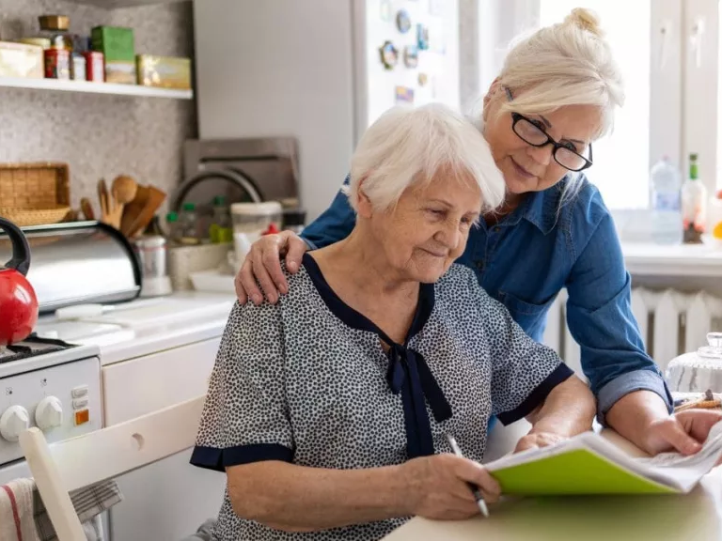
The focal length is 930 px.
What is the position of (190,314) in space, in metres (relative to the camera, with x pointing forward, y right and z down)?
(2.39, -0.44, 0.11)

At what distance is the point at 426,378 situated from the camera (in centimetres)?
133

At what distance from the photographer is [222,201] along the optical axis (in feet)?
9.72

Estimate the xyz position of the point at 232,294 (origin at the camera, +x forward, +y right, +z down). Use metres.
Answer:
(2.70, -0.37, 0.07)

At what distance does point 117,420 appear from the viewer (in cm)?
202

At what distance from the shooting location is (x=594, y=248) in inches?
62.8

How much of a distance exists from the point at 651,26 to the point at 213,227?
5.16 feet

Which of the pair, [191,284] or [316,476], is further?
[191,284]

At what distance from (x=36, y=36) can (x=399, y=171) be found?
1680mm

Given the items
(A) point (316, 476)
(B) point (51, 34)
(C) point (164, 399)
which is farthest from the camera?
(B) point (51, 34)

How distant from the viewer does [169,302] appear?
8.44ft

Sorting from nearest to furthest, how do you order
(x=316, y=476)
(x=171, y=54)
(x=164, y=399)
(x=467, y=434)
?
(x=316, y=476)
(x=467, y=434)
(x=164, y=399)
(x=171, y=54)

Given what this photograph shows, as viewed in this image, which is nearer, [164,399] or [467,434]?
[467,434]

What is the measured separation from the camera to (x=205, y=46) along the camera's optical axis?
9.90 ft

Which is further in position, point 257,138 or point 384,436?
point 257,138

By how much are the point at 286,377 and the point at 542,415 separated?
0.40 metres

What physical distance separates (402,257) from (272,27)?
1772 millimetres

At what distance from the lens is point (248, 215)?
281cm

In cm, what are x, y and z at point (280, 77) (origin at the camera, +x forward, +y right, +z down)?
(289, -25, -60)

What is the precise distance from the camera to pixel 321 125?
2.84 meters

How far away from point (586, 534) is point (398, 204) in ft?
1.69

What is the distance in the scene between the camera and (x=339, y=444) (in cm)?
127

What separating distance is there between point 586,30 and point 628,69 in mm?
1775
